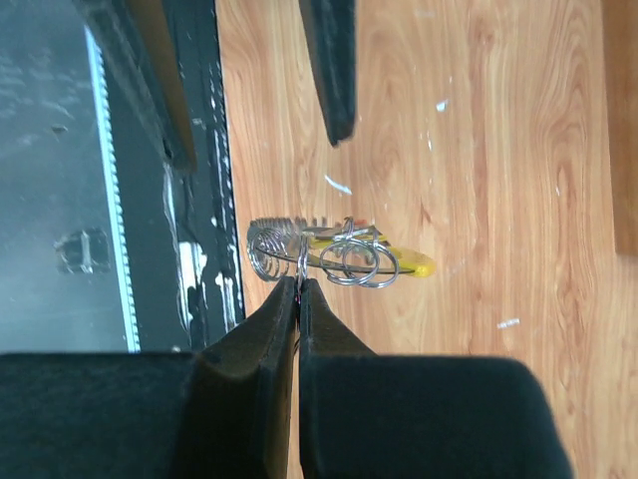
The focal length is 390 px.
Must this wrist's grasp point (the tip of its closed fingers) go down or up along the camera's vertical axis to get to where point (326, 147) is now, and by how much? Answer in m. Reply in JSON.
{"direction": "up", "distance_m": 0.113}

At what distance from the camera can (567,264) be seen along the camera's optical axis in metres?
0.432

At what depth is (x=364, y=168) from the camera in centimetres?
41.1

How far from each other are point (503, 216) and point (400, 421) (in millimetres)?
442

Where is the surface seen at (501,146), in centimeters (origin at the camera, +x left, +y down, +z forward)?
(-19.9, -9.7, 41.4)

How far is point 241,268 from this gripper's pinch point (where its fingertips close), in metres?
0.279

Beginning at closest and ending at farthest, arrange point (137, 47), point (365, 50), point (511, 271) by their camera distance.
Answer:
point (137, 47) < point (365, 50) < point (511, 271)

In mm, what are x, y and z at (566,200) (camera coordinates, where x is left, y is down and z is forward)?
(-276, -40, 423)

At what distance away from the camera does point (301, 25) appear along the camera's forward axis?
39.0 cm

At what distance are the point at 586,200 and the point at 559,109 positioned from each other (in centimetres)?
10.4

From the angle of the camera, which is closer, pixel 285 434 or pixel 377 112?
pixel 285 434

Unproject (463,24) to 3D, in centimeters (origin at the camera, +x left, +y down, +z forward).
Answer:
(-15.2, -22.0, 39.8)

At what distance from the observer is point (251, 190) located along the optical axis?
0.409m

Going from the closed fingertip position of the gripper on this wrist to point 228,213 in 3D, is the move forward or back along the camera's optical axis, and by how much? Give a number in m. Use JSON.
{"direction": "forward", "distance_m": 0.263}

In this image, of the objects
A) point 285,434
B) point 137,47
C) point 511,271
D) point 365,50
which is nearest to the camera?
point 137,47

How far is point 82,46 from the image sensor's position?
385 mm

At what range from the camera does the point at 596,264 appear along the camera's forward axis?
433 millimetres

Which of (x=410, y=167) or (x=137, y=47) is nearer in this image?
(x=137, y=47)

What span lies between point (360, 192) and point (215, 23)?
0.226 m

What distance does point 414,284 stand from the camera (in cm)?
42.8

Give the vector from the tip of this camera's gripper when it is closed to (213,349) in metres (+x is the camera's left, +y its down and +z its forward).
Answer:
(0.015, 0.004, -0.068)

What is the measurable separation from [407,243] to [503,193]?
0.390ft

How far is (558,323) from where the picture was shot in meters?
0.440

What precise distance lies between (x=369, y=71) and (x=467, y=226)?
0.639 ft

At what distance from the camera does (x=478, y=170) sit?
416 mm

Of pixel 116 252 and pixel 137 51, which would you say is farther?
pixel 116 252

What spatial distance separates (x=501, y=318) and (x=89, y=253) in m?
0.459
